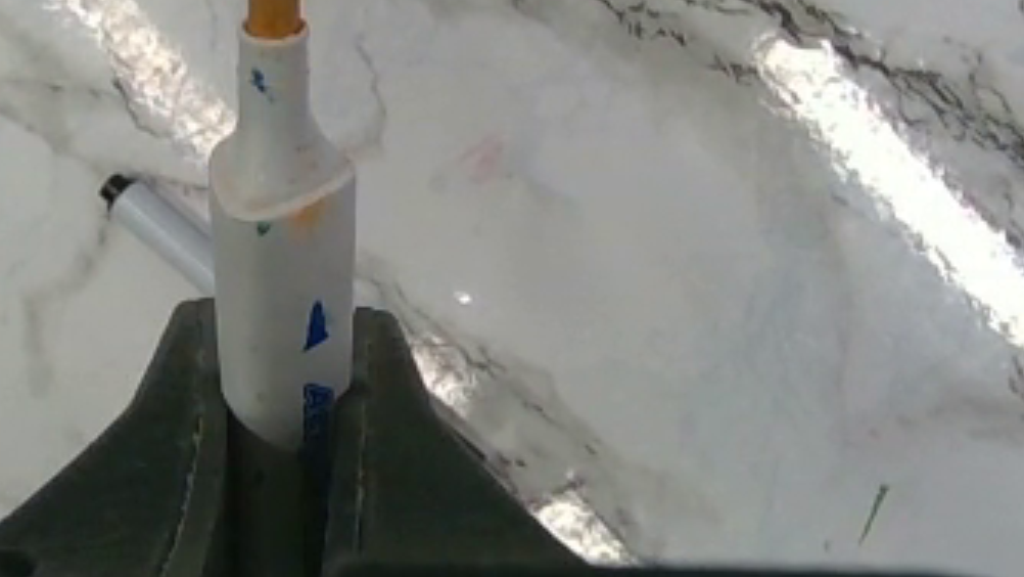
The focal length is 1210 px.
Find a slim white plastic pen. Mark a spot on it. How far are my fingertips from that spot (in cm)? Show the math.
Where the fingertips would meet: at (302, 338), depth ≈ 14.9 cm
Slim white plastic pen: at (277, 179), depth ≈ 9.7 cm
Ahead = object depth − fingertip depth = 9.7 − 14.9 = -5.2 cm
Right of the fingertips ≈ 0.0 cm
Down from the fingertips ≈ -2.0 cm
Straight-line distance = √(ahead² + right² + down²) = √((-5.2)² + 0.0² + (-2.0)²) = 5.6 cm
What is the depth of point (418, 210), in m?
0.27
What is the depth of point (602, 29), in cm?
25.2
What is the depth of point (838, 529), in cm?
25.2
